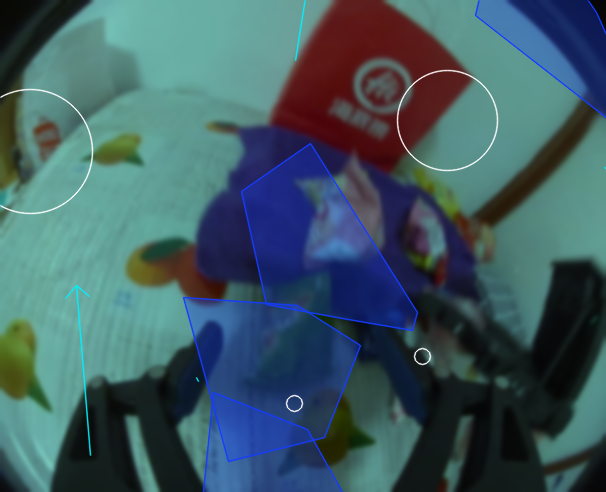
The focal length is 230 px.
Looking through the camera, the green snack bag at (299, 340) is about 12.2 cm away.
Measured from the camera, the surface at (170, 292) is 14.8 cm away.
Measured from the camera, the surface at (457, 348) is 12.8 cm away.
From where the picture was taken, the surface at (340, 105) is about 26.6 cm away.
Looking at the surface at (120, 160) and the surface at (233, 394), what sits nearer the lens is the surface at (233, 394).
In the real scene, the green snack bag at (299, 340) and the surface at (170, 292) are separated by 9.9 cm, point to point.
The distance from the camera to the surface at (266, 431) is 12.4 cm.
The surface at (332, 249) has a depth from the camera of 16.6 cm.
